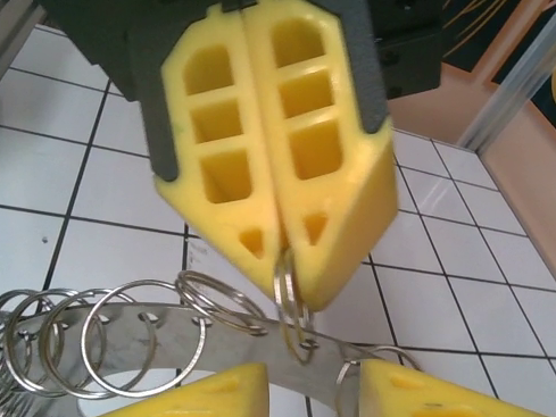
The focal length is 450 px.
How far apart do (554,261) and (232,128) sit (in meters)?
0.683

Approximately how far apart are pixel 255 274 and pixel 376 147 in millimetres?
35

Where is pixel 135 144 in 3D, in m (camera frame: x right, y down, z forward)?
(-0.149, -0.067, 0.484)

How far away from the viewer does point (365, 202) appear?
90 millimetres

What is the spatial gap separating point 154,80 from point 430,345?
0.406 meters

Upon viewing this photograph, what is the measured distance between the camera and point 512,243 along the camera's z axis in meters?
0.616

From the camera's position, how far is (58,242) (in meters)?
0.370

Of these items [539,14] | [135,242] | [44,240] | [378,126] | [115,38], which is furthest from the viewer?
[539,14]

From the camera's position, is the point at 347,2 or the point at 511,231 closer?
the point at 347,2

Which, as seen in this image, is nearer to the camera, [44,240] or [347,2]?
[347,2]

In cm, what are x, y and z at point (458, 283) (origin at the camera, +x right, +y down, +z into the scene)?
(21.3, 8.8, 51.2)

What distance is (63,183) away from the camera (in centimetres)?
41.4

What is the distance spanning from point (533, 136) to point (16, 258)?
29.39 inches

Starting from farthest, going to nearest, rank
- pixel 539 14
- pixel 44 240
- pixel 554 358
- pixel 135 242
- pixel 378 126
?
pixel 539 14
pixel 554 358
pixel 135 242
pixel 44 240
pixel 378 126

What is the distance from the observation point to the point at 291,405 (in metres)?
0.337

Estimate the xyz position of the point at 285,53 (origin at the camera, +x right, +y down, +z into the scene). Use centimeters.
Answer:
(0.2, -3.4, 9.9)

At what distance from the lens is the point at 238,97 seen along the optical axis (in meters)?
0.095

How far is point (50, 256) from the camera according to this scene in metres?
0.358

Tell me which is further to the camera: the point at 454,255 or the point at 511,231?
the point at 511,231

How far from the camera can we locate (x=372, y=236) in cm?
10.0

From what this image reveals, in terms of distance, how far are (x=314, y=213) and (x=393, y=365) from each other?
0.109 feet

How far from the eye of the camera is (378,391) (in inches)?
2.90

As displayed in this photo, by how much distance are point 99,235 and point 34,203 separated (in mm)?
60
